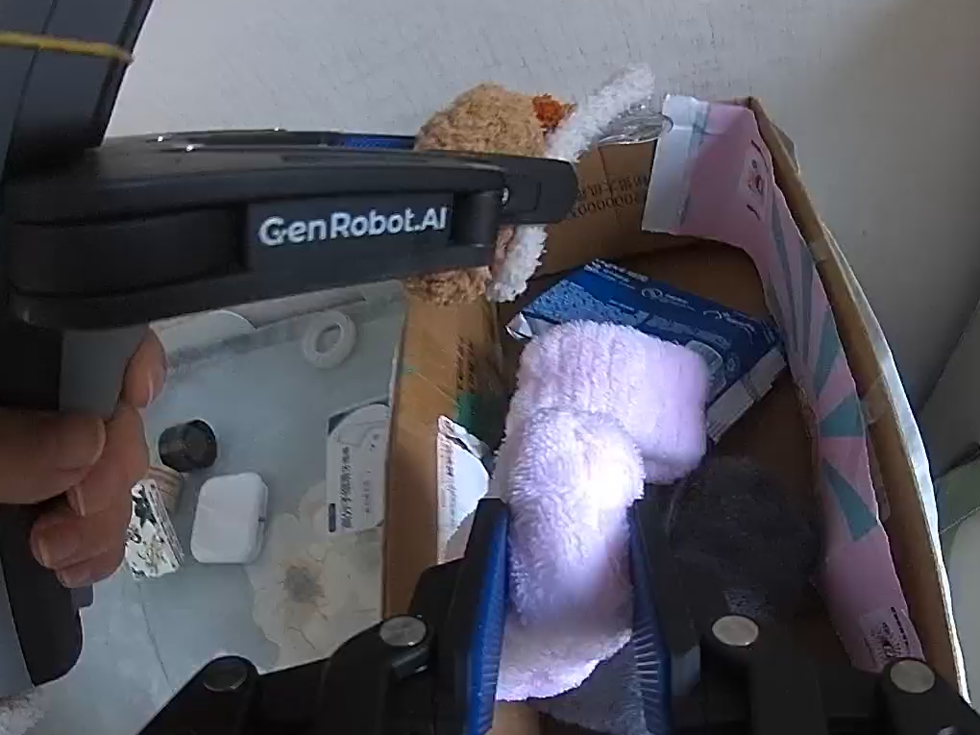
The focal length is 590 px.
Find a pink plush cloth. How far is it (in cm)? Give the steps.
Pixel: (633, 377)
Edges: (521, 362), (705, 428)
Size in pixels = sqrt((705 - 521)^2 + (428 - 362)^2) = 195 px
Real size ≈ 7.5 cm
Depth = focal length * real size / size in pixels = 590 * 7.5 / 195 = 22.7 cm
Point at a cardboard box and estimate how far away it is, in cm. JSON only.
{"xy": [456, 368], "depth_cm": 25.1}
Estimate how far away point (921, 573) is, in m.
0.131
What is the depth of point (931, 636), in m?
0.122
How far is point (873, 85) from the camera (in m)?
0.247
